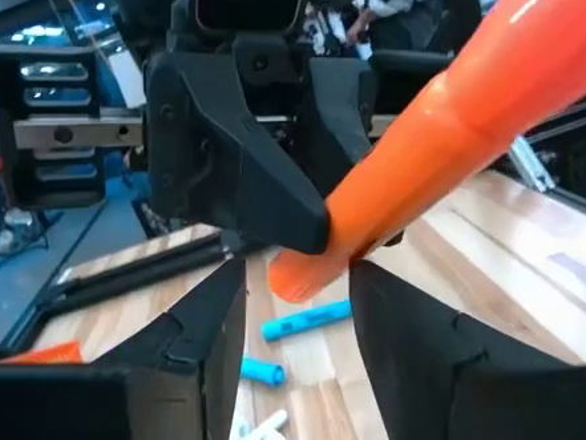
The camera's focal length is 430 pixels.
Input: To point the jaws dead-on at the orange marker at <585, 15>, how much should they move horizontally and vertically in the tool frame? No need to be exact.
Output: 30 millimetres right, then 59 millimetres up
